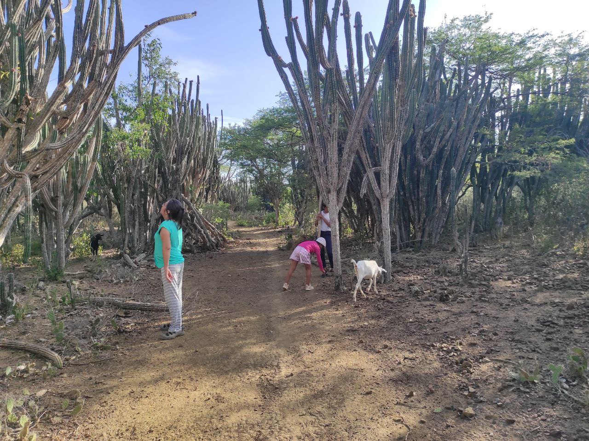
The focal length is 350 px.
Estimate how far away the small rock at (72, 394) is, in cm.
260.2
